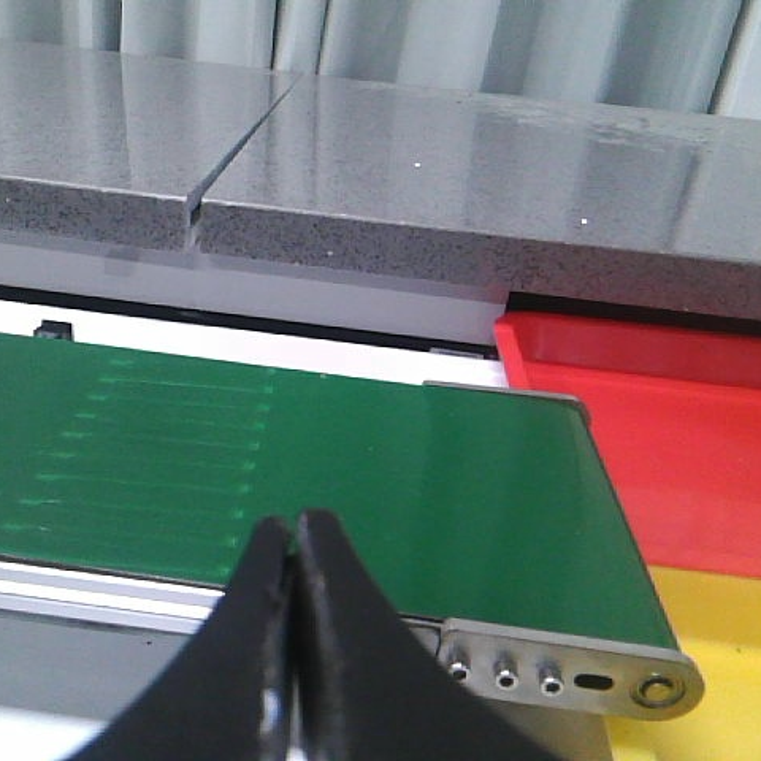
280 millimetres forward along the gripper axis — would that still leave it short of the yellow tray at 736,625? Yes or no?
No.
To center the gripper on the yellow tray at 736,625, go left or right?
Easy: right.
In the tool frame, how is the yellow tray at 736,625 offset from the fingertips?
Go 186 millimetres to the right, 148 millimetres down and 168 millimetres forward.
